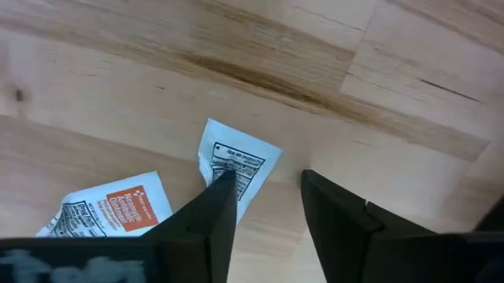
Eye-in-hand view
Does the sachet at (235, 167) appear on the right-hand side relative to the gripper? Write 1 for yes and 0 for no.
0

